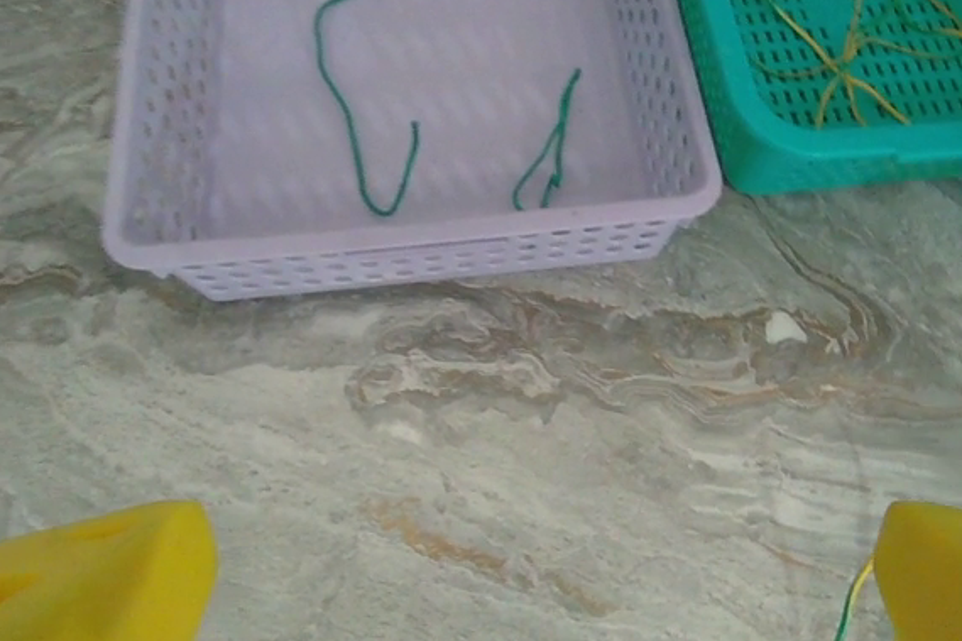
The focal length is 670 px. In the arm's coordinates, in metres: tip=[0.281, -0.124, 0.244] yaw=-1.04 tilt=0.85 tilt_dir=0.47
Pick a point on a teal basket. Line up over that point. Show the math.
Teal basket: at (929, 87)
Going straight down, the gripper lands at: (513, 564)
Error right in the picture ≈ 0.251 m
Error up in the picture ≈ 0.270 m
Picture right, in the arm's axes = (cos(yaw), sin(yaw)) = (cos(-1.04), sin(-1.04)) = (0.506, -0.862)
Picture up, in the arm's axes = (-sin(yaw), cos(yaw)) = (0.862, 0.506)
Move = error right × picture right + error up × picture up = 0.251 × (0.506, -0.862) + 0.270 × (0.862, 0.506) = (0.360, -0.080) m
Goal = tip + move = (0.281, -0.124) + (0.360, -0.080) = (0.641, -0.204) m
Length of the move = √(0.360² + (-0.080)²) = 0.369 m
Lined up to begin with (within 0.02 m)? 0.369 ≥ 0.02, so no
